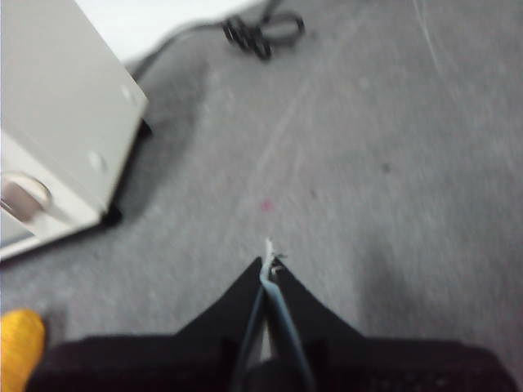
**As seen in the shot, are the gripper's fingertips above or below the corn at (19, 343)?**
The gripper's fingertips appear above the corn at (19, 343) in the shot.

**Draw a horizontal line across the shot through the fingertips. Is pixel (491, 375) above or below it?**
Pixel (491, 375) appears below the fingertips in the shot.

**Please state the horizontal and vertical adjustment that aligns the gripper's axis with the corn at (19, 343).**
Move 17 cm left and 11 cm down to align with the corn at (19, 343).

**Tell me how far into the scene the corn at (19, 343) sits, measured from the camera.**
I'd say 25 cm.

